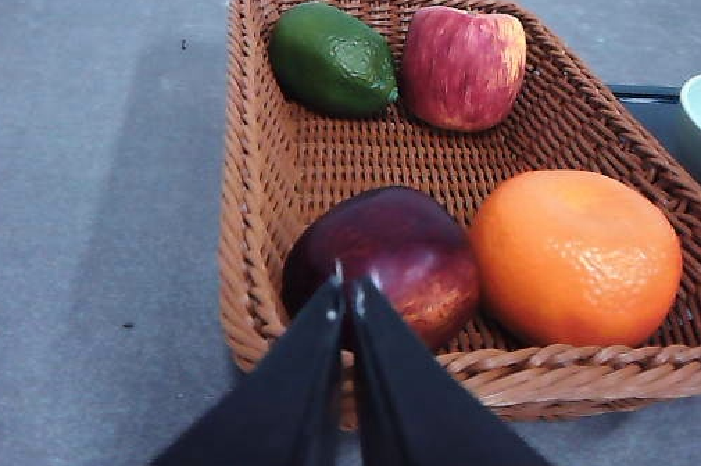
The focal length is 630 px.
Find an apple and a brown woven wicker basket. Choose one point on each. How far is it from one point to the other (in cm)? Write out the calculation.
Apple: at (464, 57), depth ≈ 33.5 cm
Brown woven wicker basket: at (294, 161), depth ≈ 33.2 cm
Difference across the image ≈ 10.5 cm
Depth difference = 33.5 − 33.2 = 0.3 cm
Straight-line distance = √(difference across the image² + depth difference²) = √(10.5² + 0.3²) = 10.5 cm
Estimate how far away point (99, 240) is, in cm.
28.5
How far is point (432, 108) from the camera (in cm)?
35.2
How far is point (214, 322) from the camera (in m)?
0.256
